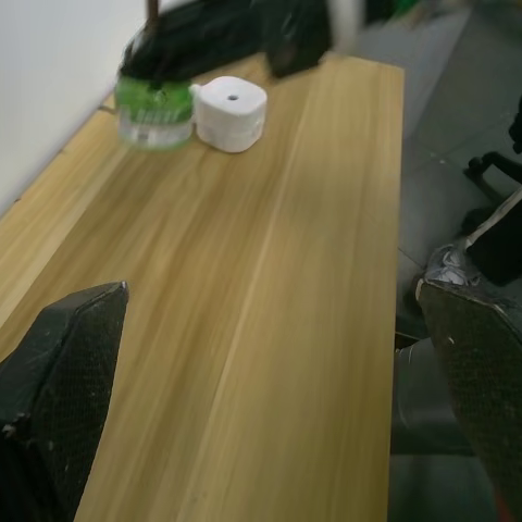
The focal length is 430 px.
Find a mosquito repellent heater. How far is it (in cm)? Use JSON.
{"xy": [232, 111], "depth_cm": 36.8}
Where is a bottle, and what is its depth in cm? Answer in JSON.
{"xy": [154, 111], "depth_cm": 23.2}
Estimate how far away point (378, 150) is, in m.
0.406
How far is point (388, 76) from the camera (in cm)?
50.5
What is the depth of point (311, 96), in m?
0.463
